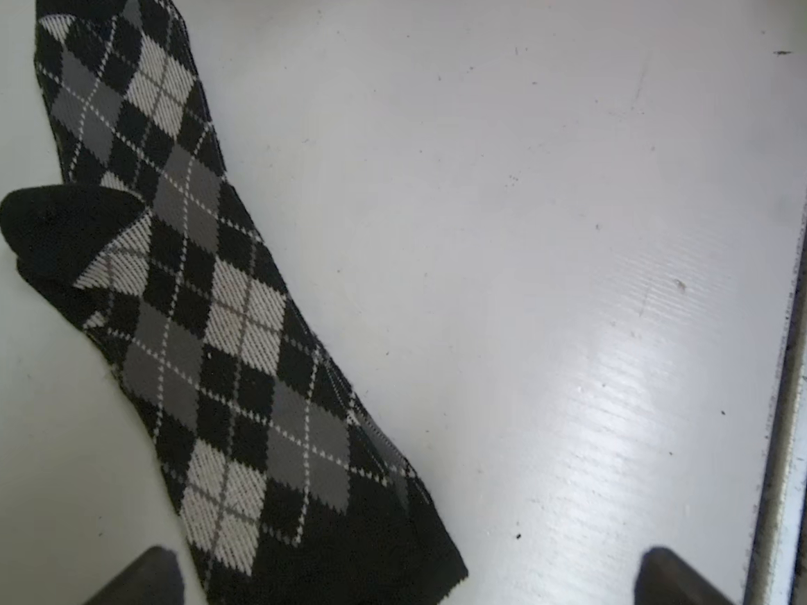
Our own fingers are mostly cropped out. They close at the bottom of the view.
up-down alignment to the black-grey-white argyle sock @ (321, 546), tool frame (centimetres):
down 6.3
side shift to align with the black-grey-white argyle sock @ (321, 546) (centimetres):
left 3.2
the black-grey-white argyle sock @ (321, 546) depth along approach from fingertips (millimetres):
57
